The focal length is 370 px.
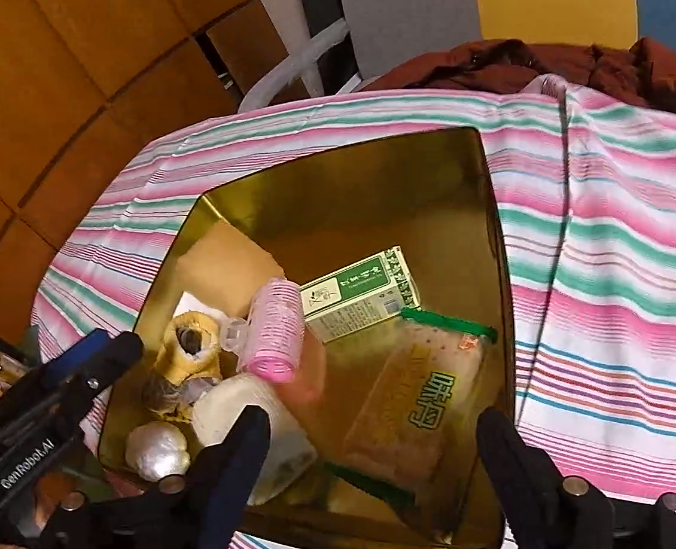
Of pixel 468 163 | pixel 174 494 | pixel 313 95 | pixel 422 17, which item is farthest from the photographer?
pixel 313 95

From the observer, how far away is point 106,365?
153 millimetres

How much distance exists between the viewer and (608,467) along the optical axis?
13.2cm

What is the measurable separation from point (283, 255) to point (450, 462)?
0.22m

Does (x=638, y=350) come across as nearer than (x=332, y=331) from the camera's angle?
Yes

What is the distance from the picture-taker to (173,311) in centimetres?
30.9

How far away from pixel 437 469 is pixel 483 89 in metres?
0.57

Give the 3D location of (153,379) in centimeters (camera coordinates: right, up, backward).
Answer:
(-12.7, -6.7, -22.0)

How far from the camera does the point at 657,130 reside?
228 millimetres

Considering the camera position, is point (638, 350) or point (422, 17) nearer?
point (638, 350)

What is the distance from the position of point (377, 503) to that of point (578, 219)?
23.1 cm

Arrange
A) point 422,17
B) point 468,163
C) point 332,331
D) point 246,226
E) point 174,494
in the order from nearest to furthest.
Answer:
point 174,494 → point 332,331 → point 468,163 → point 246,226 → point 422,17

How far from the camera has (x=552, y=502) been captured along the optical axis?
59 millimetres

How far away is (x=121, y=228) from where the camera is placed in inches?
21.94

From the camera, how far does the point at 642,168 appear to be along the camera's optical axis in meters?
0.23

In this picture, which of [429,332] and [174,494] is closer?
[174,494]

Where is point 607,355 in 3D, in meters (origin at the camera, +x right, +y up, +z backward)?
(0.153, -0.043, -0.165)

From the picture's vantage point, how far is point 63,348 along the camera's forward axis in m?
0.43

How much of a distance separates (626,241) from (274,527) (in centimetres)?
28.3

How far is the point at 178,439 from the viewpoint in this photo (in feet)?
0.71

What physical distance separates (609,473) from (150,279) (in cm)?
47.2

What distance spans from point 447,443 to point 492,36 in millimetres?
892

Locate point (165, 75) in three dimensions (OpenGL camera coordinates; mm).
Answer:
(-547, 632, -939)
